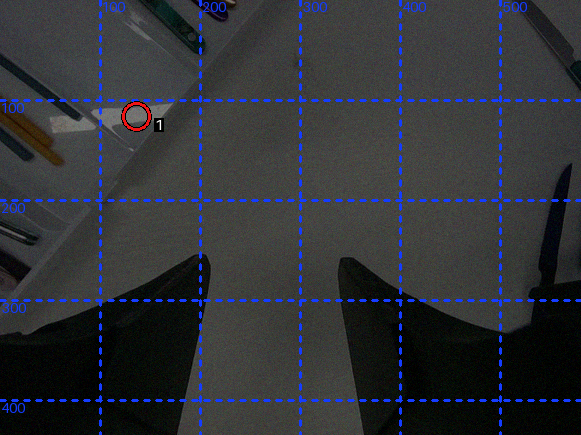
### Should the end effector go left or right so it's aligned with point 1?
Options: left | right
left

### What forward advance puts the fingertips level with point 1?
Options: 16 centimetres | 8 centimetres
16 centimetres

